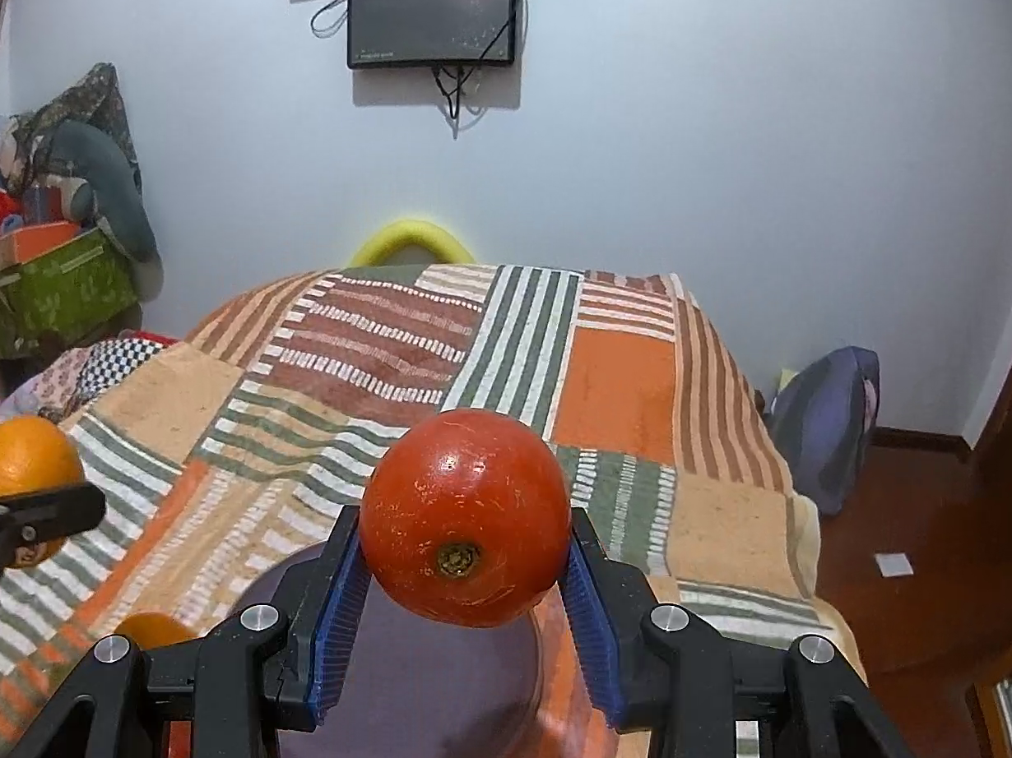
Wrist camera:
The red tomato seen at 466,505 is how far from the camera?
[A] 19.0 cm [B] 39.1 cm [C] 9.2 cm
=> C
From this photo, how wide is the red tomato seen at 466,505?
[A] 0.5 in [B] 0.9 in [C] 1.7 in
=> C
